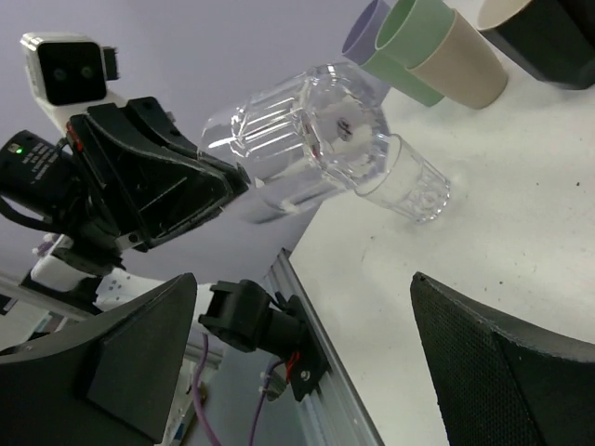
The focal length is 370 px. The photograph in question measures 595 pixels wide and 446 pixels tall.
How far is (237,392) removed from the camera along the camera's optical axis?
0.701 m

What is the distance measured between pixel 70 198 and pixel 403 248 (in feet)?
1.181

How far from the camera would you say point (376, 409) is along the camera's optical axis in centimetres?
37.5

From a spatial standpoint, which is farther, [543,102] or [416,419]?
[543,102]

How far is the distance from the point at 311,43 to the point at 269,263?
0.469m

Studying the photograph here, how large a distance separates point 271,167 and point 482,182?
0.296 metres

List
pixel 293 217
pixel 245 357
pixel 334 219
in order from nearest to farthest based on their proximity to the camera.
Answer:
pixel 334 219, pixel 245 357, pixel 293 217

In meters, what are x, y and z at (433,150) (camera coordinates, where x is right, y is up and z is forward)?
(0.177, 0.108, 0.501)

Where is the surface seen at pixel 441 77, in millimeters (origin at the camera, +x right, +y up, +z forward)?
(156, 174, 417)

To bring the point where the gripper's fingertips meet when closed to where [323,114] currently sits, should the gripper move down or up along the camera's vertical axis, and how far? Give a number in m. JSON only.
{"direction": "up", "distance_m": 0.072}

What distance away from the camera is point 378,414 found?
14.53 inches

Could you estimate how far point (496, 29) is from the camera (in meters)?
0.299

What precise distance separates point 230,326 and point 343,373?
15.6 cm

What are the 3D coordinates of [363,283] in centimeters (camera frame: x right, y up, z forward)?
(8.1, -7.5, 50.1)

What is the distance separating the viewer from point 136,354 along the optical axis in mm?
96

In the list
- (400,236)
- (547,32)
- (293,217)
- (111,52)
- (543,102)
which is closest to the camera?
(111,52)

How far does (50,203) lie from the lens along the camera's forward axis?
282 millimetres

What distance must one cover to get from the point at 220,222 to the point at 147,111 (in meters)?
0.539

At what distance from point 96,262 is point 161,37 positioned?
485 mm

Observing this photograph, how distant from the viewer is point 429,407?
0.322 meters

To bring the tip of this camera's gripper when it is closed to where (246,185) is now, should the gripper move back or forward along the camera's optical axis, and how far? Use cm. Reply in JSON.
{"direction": "forward", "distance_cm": 4.1}

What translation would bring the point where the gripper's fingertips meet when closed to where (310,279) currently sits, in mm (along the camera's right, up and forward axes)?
(11, -73, 508)

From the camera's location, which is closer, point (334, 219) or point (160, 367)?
point (160, 367)

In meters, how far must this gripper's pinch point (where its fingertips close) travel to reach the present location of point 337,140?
0.067

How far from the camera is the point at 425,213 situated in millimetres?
433

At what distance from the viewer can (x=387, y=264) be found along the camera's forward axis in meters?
0.475

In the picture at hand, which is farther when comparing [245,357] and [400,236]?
[245,357]
